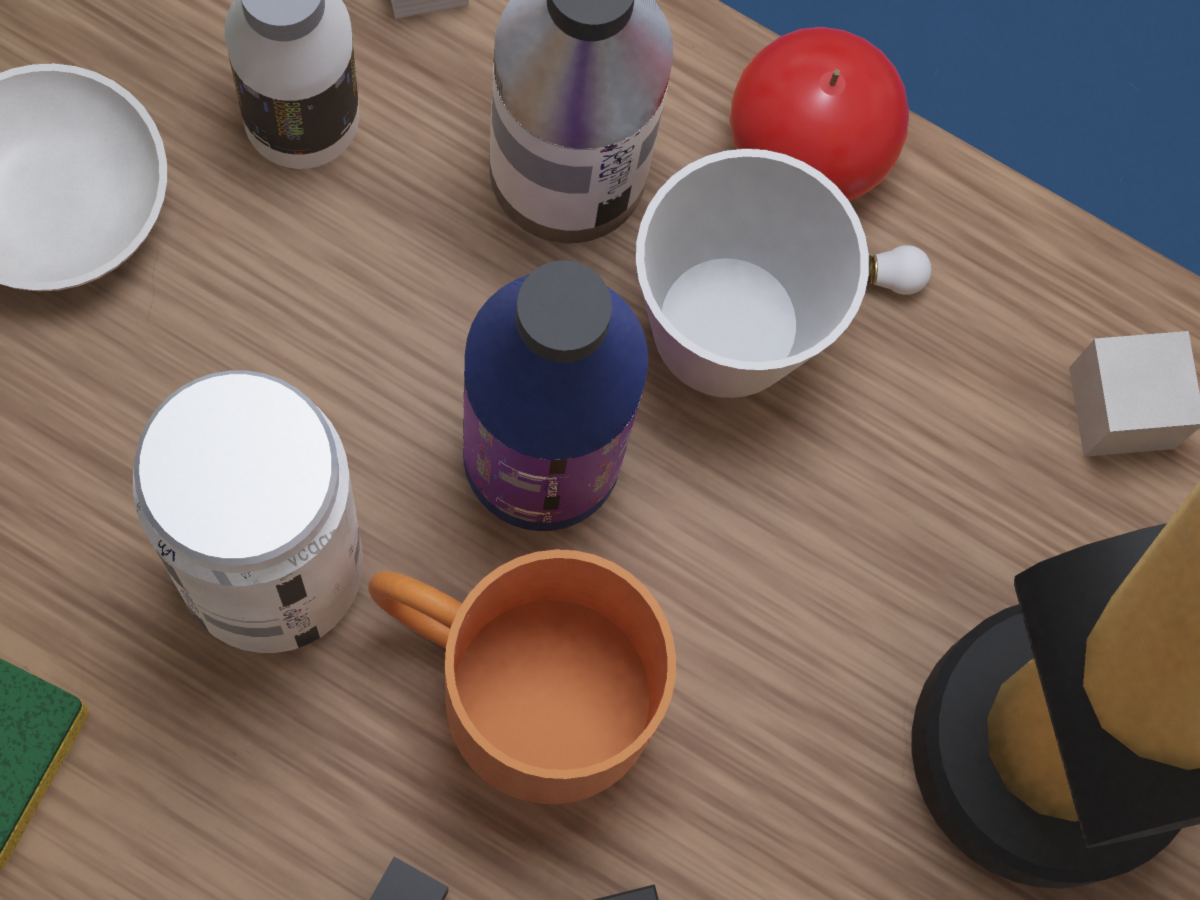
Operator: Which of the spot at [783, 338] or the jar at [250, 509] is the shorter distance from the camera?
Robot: jar at [250, 509]
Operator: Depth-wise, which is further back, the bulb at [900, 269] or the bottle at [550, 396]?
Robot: bulb
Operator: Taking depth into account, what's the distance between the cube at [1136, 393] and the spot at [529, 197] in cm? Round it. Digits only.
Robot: 25
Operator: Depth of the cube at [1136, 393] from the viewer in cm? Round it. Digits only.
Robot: 87
